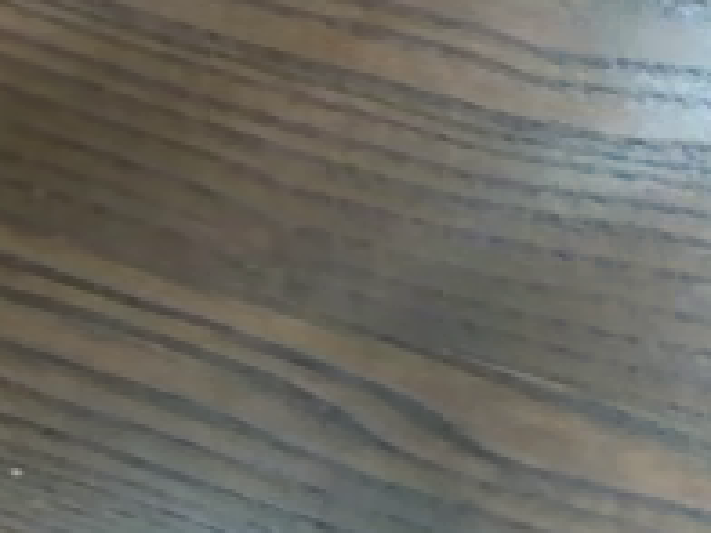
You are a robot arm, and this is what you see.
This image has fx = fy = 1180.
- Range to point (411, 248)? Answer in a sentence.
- Relative to the camera, point (411, 248) sits at a depth of 190 mm.
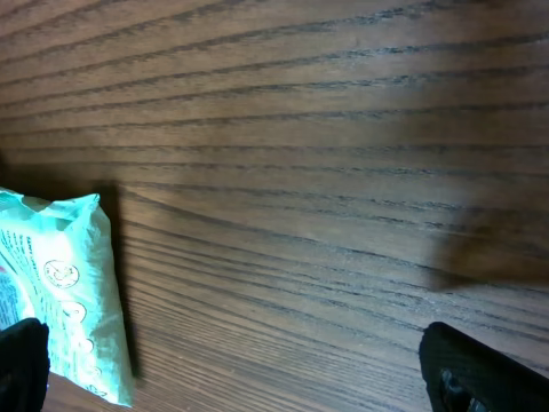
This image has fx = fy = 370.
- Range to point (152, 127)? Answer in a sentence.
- Relative to the camera, point (152, 127) sits at a depth of 120 mm.
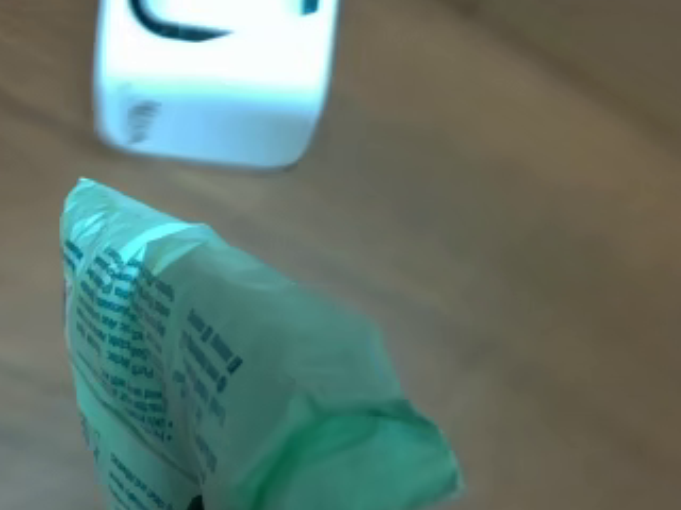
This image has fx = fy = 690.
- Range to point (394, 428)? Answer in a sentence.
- Relative to the camera, point (394, 428) sits at a depth of 75 mm.
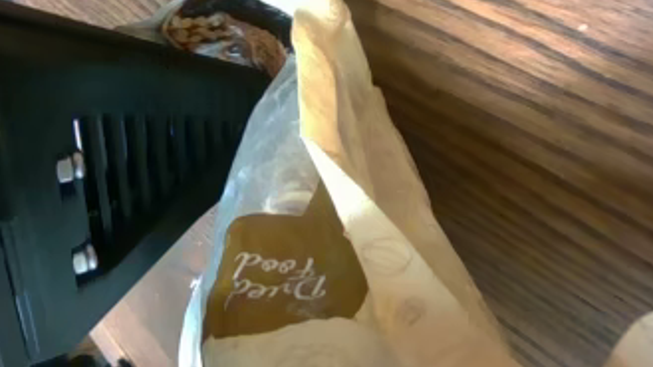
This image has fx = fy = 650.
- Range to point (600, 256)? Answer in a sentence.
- Relative to the camera, point (600, 256) sits at a depth of 111 mm.
